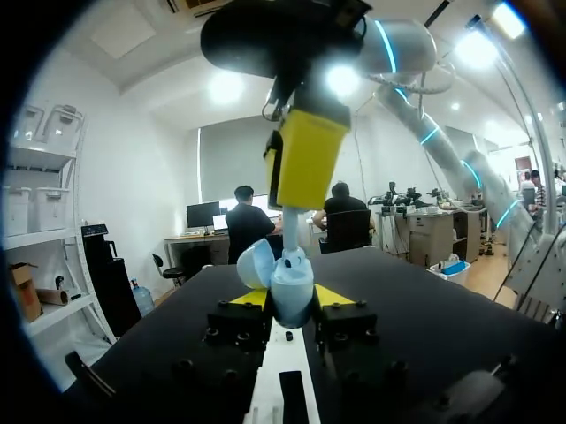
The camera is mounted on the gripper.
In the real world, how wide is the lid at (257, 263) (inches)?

0.9 in

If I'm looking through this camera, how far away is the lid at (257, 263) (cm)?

10.2 cm

